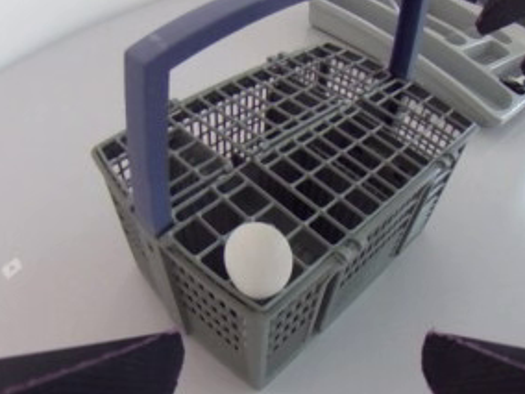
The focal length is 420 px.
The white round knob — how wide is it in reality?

2.8 centimetres

